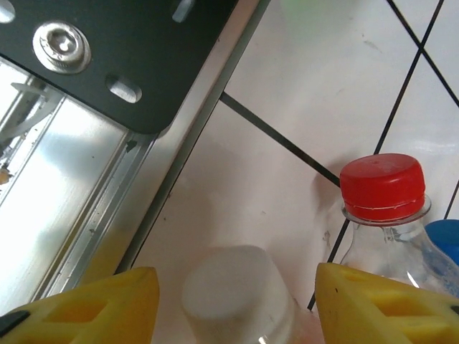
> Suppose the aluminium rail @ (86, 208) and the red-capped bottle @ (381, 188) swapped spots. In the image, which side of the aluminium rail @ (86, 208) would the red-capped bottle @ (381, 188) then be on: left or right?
Left
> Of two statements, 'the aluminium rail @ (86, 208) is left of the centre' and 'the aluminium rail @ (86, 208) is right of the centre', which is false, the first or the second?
The second
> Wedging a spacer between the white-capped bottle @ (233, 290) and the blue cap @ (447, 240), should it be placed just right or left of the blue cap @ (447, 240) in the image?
Left
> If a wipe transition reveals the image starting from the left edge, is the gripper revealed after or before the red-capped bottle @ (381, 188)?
Before
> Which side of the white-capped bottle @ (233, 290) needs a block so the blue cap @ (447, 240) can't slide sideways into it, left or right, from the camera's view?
Right
